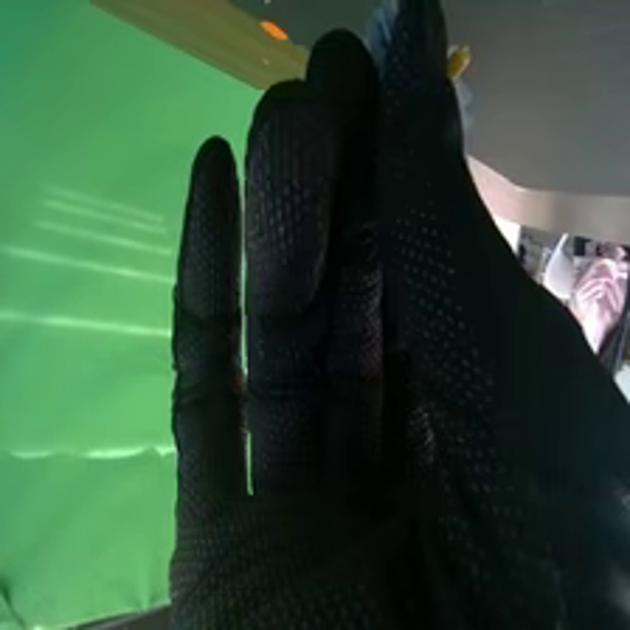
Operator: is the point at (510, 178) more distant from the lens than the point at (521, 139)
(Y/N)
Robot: Y
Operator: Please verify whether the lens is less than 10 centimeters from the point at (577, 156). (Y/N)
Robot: N
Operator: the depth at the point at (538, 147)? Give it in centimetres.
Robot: 25.4
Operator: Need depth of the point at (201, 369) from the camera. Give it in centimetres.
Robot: 9.7
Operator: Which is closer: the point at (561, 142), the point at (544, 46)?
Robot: point at (544, 46)
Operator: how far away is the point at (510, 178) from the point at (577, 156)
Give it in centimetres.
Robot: 8.7
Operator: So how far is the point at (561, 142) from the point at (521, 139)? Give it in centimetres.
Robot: 2.5
